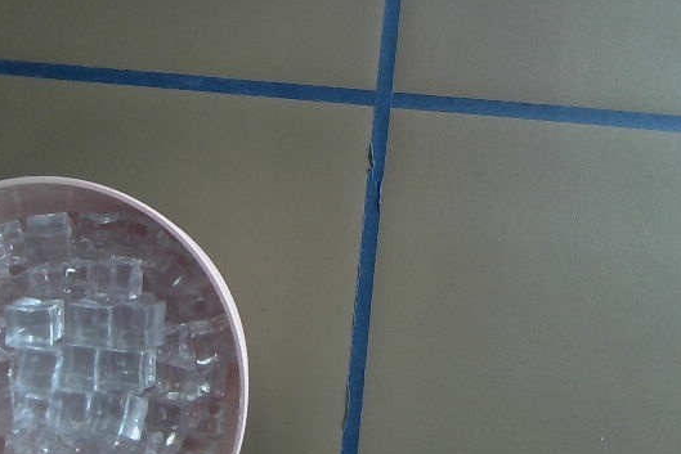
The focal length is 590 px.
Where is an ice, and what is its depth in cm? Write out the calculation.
Position in the image: (32, 319)
Edges: (7, 322), (62, 322)
Apparent span = 62 − 7 = 55 px
True span ≈ 2.9 cm
Distance = focal length × true span / apparent span = 590 × 2.9 / 55 = 31.1 cm
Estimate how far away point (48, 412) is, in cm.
32.1
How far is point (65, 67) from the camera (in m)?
0.39
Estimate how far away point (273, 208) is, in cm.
38.0
